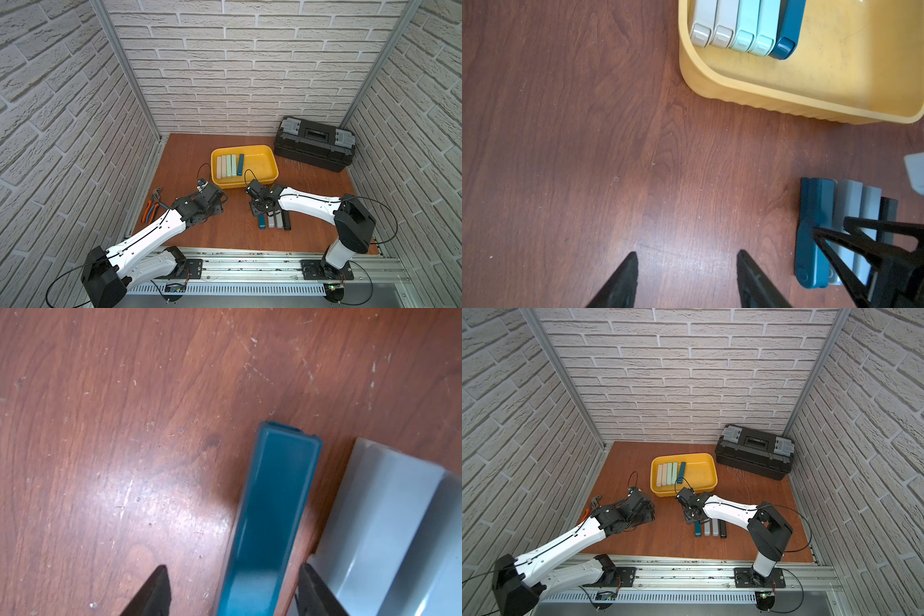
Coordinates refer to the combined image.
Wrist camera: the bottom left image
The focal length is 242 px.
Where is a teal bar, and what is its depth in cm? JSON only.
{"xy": [261, 528], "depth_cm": 10.9}
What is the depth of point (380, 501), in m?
0.103
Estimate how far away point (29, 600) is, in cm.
14.8
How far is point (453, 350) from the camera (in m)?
0.128
